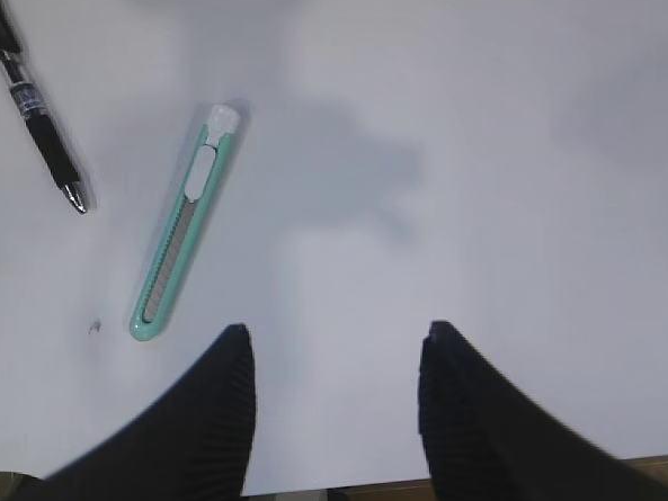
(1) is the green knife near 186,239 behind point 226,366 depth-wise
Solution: Yes
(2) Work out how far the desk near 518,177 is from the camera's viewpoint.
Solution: Estimated at 28.9 centimeters.
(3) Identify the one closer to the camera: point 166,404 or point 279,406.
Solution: Point 166,404 is closest.
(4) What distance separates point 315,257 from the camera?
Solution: It's roughly 29.4 centimeters from the lens.
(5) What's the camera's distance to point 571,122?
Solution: The camera is 28.7 centimeters from point 571,122.
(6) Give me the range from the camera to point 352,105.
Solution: That's 28.8 centimeters.
